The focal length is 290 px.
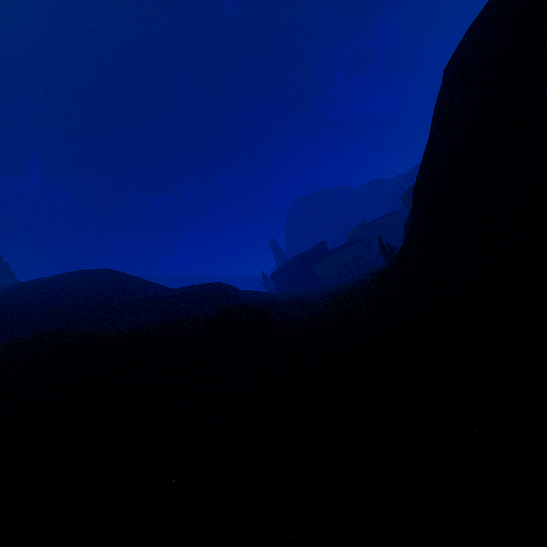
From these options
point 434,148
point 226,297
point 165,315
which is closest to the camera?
point 434,148

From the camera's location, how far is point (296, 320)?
71.8 feet

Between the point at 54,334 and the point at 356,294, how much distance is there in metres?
21.3

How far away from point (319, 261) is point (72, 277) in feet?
168

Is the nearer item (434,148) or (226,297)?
(434,148)

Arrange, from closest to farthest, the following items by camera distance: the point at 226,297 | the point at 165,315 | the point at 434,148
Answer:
the point at 434,148, the point at 165,315, the point at 226,297

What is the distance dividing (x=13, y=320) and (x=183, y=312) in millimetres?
17394

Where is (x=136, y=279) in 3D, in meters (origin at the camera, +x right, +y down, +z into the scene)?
(-24.15, 1.17, 51.15)

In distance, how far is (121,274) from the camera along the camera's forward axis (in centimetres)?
4998

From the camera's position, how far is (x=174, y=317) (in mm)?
33446

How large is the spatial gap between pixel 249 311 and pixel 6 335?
26.1 m

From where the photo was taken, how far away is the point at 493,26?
45.5ft

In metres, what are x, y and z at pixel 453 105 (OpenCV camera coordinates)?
(9.57, -8.92, 15.32)

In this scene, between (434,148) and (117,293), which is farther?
(117,293)

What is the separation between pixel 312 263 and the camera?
257 ft

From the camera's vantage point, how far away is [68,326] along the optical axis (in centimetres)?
2827

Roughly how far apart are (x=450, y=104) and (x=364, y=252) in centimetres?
5815

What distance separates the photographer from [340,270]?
6808 cm

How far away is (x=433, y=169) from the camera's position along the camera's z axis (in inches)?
621

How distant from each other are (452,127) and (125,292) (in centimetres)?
4286

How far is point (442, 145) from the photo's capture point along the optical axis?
15447 millimetres

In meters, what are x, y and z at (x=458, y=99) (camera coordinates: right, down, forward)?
(9.61, -8.98, 14.95)
